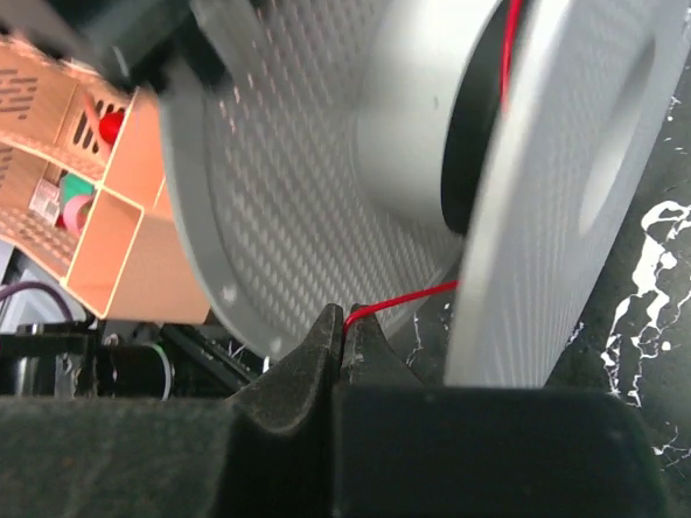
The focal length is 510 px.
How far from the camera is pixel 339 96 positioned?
134 mm

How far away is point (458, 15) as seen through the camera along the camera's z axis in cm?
12.7

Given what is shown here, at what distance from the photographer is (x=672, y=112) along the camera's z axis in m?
0.257

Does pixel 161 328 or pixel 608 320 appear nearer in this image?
pixel 608 320

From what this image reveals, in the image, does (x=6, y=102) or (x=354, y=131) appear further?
(x=6, y=102)

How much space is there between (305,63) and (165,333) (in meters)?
0.387

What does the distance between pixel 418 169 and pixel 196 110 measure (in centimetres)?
6.5

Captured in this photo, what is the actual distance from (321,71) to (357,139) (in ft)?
0.081

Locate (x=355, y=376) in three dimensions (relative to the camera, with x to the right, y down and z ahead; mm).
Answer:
(2, 21, 89)

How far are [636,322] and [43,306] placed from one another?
0.589 m

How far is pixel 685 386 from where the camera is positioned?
9.28 inches

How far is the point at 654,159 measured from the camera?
0.849ft

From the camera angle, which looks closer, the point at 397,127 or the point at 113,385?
the point at 397,127

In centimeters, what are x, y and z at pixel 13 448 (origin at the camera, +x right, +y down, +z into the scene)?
(-2.1, 1.2, 3.3)

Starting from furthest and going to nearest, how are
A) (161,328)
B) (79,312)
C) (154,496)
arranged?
(79,312), (161,328), (154,496)

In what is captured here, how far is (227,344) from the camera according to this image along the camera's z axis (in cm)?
41.6

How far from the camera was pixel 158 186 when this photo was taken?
0.404 metres

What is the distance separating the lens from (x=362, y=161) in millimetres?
150

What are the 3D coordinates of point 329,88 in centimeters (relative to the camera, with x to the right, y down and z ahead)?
(-0.4, -4.4, 13.1)

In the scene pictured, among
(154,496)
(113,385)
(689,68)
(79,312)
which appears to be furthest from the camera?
(79,312)

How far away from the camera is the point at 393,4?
13.0 centimetres

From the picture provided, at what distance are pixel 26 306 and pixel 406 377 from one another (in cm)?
64.7

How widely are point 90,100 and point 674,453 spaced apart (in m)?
0.624
